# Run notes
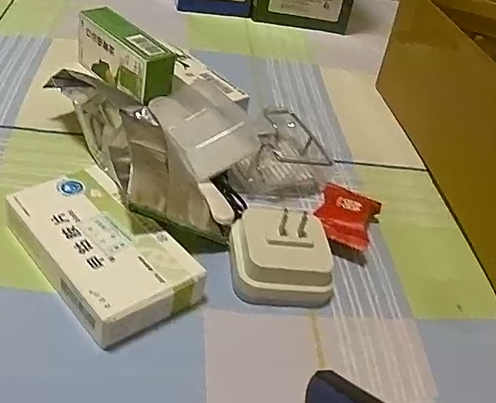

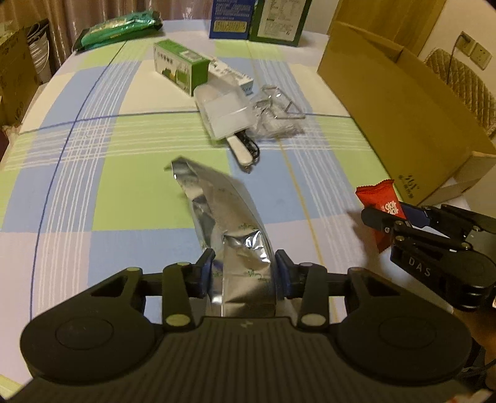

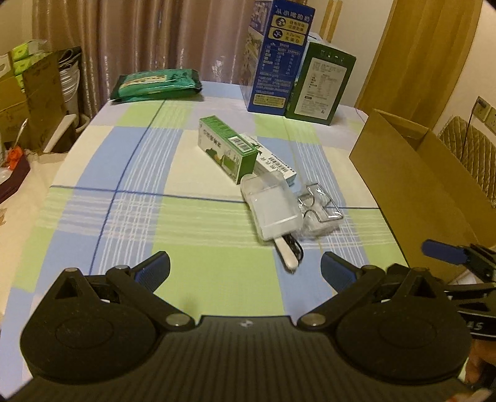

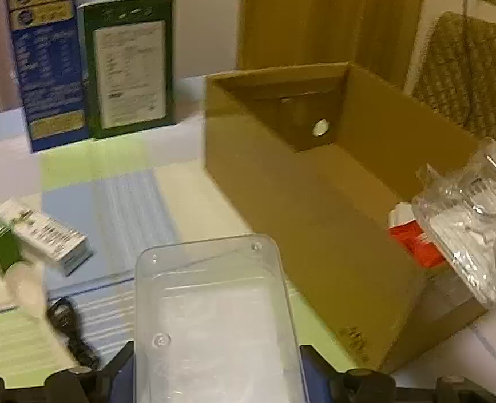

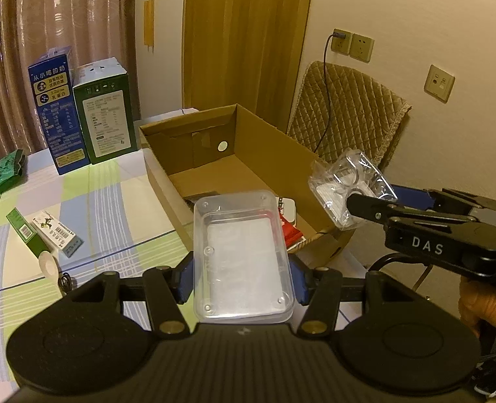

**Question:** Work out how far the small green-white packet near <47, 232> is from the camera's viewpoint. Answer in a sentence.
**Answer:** Relative to the camera, the small green-white packet near <47, 232> sits at a depth of 320 mm.

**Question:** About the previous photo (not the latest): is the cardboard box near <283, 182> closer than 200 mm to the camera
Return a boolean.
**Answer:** false

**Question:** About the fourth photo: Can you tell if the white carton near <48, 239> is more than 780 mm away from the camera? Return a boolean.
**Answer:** false

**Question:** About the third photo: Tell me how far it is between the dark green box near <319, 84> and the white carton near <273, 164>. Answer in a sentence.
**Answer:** The straight-line distance between the dark green box near <319, 84> and the white carton near <273, 164> is 269 mm.

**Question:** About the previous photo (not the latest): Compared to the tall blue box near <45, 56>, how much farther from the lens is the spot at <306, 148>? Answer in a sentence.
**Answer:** The spot at <306, 148> sits deeper in the scene than the tall blue box near <45, 56>, by 109 mm.

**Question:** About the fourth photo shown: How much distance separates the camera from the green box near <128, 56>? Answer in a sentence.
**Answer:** The distance between the lens and the green box near <128, 56> is 540 mm.

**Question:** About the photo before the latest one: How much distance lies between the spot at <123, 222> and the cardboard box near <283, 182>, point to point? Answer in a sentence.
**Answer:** The estimated distance from the cardboard box near <283, 182> to the spot at <123, 222> is 193 mm.

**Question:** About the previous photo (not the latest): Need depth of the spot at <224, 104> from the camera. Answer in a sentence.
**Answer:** The spot at <224, 104> lies at roughly 436 mm from the camera.

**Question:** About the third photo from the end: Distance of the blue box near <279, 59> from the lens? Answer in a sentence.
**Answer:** From the lens, the blue box near <279, 59> is about 428 mm away.

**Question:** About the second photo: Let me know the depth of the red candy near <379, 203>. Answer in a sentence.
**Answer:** The camera sees the red candy near <379, 203> at a depth of 196 mm.

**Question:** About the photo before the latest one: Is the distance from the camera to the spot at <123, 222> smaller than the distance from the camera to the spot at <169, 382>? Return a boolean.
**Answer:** false

